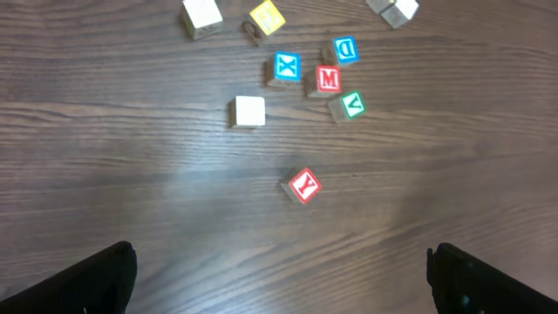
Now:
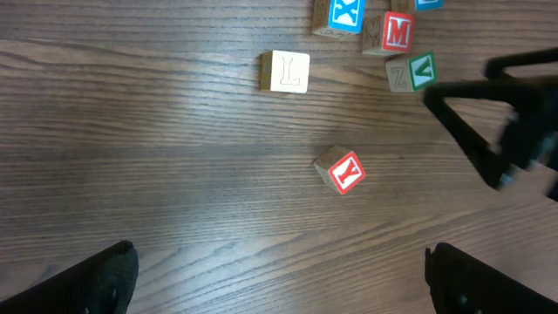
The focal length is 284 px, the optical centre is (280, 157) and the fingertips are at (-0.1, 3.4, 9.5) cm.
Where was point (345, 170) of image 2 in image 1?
[303, 183]
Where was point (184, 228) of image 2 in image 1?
[175, 243]
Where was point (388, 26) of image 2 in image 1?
[320, 75]
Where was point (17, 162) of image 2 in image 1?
[46, 190]
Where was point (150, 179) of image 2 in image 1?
[147, 200]
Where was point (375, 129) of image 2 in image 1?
[327, 153]
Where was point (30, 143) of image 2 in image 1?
[58, 175]
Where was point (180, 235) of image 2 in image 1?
[172, 248]
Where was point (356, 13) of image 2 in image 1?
[294, 68]
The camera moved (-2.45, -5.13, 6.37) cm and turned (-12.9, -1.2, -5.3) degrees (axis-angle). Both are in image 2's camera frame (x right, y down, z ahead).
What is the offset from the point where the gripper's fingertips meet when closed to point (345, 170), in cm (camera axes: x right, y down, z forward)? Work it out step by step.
Match in image 1: (303, 183)
Lens distortion: small
Corrected for the turn = (303, 183) rotated by (12.9, 1.2, 5.3) degrees = (310, 121)
Disparity in y = 121 − 170 = -49 px
Pixels from centre = 121 − 157 = -36 px
Depth = (focal length × move down − pixels from centre × move ahead) ÷ disparity = (284 × (-5.13) − (-36) × 6.37) ÷ (-49) = (-1456.92 − (-229.32)) ÷ (-49) = -1227.6 ÷ (-49) = 25.1 cm
Right of the camera = (x − centre x) × depth ÷ focal length = (345 − 280) × 25.1 ÷ 284 = 5.7 cm
Down from the camera = (y − centre y) × depth ÷ focal length = (170 − 157) × 25.1 ÷ 284 = 1.1 cm
From the fingertips = (right, down, depth) − fingertips = (5.7, 1.1, 25.1) − (-0.1, 3.4, 9.5) = (5.8, -2.3, 15.6) cm
Between the fingers? no
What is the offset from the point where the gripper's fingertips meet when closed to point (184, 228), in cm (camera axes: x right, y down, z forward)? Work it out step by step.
Match in image 1: (175, 243)
Lens distortion: small
Corrected for the turn = (175, 243) rotated by (12.9, 1.2, 5.3) degrees = (181, 167)
Disparity in y = 167 − 228 = -61 px
Pixels from centre = 167 − 157 = 10 px
Depth = (focal length × move down − pixels from centre × move ahead) ÷ disparity = (284 × (-5.13) − 10 × 6.37) ÷ (-61) = (-1456.92 − 63.7) ÷ (-61) = -1520.62 ÷ (-61) = 24.9 cm
Right of the camera = (x − centre x) × depth ÷ focal length = (184 − 280) × 24.9 ÷ 284 = -8.4 cm
Down from the camera = (y − centre y) × depth ÷ focal length = (228 − 157) × 24.9 ÷ 284 = 6.2 cm
From the fingertips = (right, down, depth) − fingertips = (-8.4, 6.2, 24.9) − (-0.1, 3.4, 9.5) = (-8.3, 2.8, 15.4) cm
Between the fingers? no
